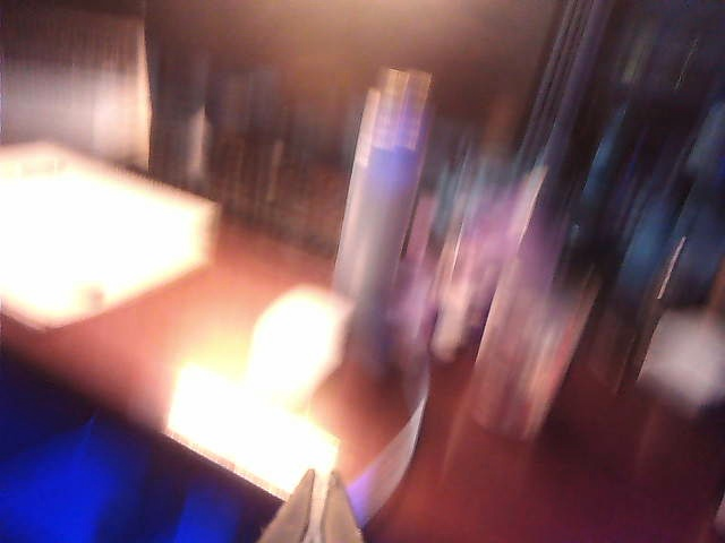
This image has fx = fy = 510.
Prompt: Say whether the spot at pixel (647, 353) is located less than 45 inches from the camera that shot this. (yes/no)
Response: yes

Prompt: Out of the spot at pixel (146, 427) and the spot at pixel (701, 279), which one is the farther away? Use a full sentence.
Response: Between the spot at pixel (701, 279) and the spot at pixel (146, 427), the one that lies farther from the camera is the spot at pixel (701, 279).

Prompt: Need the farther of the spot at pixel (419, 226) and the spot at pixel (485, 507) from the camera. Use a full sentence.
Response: Checking the spot at pixel (419, 226) against the spot at pixel (485, 507), the farther from the camera turns out to be the spot at pixel (419, 226).

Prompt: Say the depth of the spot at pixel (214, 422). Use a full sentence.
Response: From the lens, the spot at pixel (214, 422) is about 14.0 inches away.

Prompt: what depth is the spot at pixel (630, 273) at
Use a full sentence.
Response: Measured from the camera, the spot at pixel (630, 273) is 29.7 inches away.

